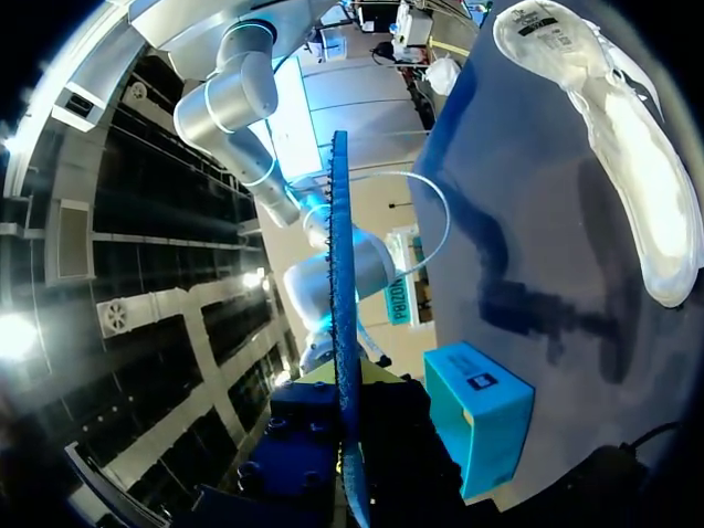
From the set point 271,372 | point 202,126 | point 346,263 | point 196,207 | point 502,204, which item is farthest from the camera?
point 271,372

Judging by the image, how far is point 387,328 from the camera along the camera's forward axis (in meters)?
2.422

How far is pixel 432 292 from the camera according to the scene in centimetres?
92.4

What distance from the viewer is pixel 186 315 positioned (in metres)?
3.793

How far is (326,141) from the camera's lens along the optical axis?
2055mm

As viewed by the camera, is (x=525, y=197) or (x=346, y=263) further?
(x=525, y=197)

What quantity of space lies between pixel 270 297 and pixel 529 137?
693.7 centimetres

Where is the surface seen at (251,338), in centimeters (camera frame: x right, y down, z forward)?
(-268.8, 198.3, 561.4)

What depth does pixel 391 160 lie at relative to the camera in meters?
2.068

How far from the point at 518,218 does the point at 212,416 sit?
577.9 centimetres

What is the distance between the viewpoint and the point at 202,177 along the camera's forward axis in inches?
179.15

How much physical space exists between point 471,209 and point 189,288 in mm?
5118

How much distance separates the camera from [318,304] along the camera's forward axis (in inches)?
13.53

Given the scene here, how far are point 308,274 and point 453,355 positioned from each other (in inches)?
18.65

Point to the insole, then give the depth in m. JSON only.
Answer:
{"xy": [339, 319], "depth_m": 0.082}

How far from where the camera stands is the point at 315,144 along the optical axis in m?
1.684

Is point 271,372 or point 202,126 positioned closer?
point 202,126

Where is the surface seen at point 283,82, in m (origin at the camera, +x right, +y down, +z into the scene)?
(-0.523, -1.405, 1.340)
